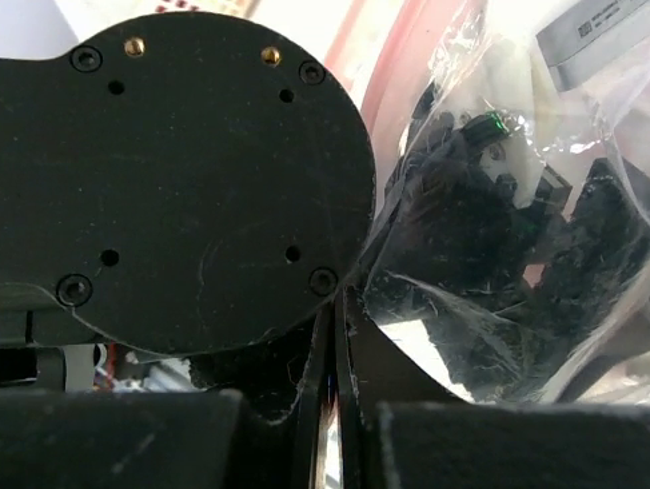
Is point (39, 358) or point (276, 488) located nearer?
point (276, 488)

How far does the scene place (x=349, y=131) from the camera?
114 mm

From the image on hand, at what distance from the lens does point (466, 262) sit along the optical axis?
17.5 cm

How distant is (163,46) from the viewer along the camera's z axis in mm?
107

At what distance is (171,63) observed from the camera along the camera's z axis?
0.108 metres

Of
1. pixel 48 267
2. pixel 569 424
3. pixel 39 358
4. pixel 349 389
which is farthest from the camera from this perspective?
pixel 39 358

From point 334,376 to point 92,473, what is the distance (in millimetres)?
61

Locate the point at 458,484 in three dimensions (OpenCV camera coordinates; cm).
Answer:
(0.8, 1.4, 3.1)

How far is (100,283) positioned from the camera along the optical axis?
0.101 meters

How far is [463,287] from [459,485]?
14.9 cm

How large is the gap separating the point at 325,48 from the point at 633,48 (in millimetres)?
234

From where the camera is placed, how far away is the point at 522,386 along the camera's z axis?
0.180 metres

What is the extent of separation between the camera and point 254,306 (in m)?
0.106

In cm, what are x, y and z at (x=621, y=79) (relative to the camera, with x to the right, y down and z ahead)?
(13.2, -7.4, 22.4)

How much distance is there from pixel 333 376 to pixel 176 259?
0.127ft

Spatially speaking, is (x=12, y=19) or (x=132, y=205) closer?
(x=132, y=205)

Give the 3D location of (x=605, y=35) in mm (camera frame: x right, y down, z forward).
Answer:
(122, -91, 218)

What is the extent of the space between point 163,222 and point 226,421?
77 mm

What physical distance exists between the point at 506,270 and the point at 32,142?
14.3cm

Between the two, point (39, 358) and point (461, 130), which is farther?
point (461, 130)

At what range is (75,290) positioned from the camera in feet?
0.332

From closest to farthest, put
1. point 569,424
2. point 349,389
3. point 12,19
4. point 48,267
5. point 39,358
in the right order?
point 569,424, point 349,389, point 48,267, point 39,358, point 12,19

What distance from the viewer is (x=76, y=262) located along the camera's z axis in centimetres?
10.0
